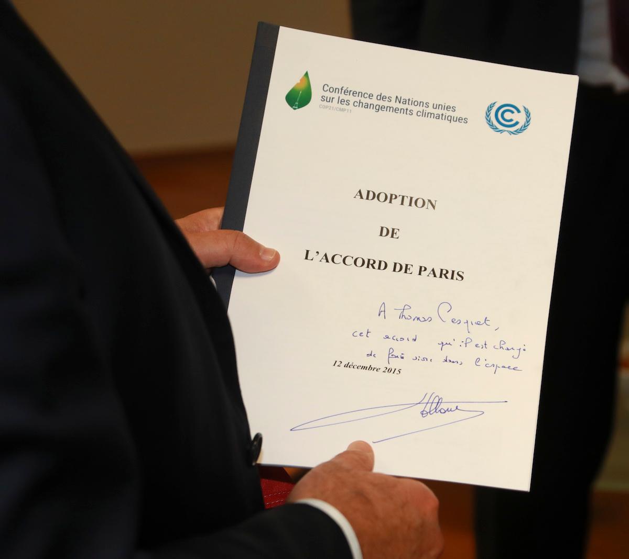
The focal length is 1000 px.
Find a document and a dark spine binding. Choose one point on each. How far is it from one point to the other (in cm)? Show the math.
Document: at (398, 253), depth: about 65.8 cm
Dark spine binding: at (247, 145), depth: about 66.0 cm
Difference in the image plane: about 12.3 cm
Depth difference = 66.0 - 65.8 = 0.2 cm
Straight-line distance = sqrt(difference in the image plane^2 + depth difference^2) = sqrt(12.3^2 + 0.2^2) = 12.3 cm
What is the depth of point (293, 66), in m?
0.662
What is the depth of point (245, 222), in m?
0.663
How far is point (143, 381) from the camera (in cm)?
49.2
